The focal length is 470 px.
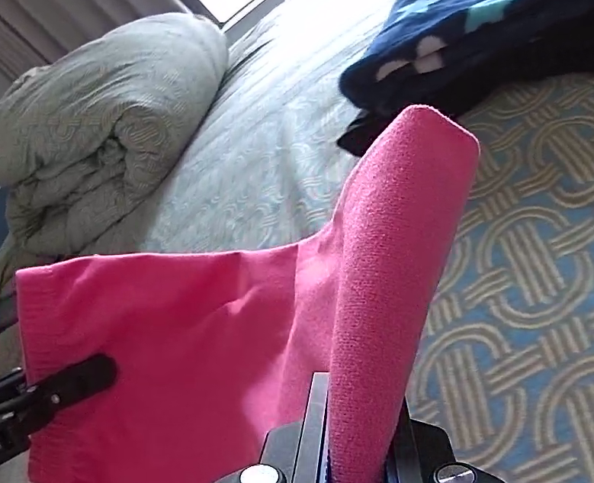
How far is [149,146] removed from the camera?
3.036 feet

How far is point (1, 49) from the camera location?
2077 millimetres

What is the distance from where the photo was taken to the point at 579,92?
12.45 inches

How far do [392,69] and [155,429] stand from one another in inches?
13.74

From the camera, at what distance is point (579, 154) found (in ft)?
0.93

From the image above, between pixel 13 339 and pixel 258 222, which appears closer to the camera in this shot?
pixel 258 222

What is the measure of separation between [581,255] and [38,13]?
2.67m

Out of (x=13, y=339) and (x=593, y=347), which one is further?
(x=13, y=339)

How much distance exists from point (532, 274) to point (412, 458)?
0.21m

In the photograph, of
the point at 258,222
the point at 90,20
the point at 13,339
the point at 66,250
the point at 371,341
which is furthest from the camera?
the point at 90,20

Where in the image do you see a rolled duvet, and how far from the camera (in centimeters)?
[101, 127], 91.6 centimeters

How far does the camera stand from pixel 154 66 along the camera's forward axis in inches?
38.17

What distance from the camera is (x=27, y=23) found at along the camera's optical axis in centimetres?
204.7

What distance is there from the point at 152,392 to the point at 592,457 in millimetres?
222

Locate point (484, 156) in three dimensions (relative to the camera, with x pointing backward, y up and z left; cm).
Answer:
(-35.3, 7.0, -14.9)

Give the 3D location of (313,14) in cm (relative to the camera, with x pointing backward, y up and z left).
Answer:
(-105.2, 55.0, -2.7)

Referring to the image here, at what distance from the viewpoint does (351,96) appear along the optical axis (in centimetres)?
43.8

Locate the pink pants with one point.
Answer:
(202,339)

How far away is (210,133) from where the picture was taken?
38.05 inches
